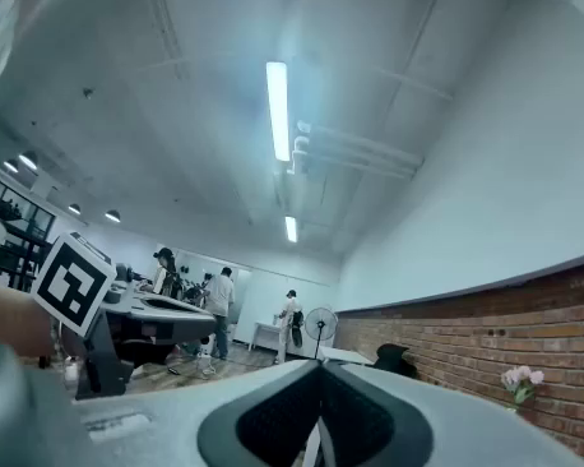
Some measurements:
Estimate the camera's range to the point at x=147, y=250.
about 4.733 m
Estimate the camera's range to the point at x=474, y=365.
about 0.586 m
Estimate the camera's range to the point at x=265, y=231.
about 5.611 m
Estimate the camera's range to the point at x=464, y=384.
about 0.587 m
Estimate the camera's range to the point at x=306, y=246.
about 5.399 m
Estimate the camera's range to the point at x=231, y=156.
about 3.143 m
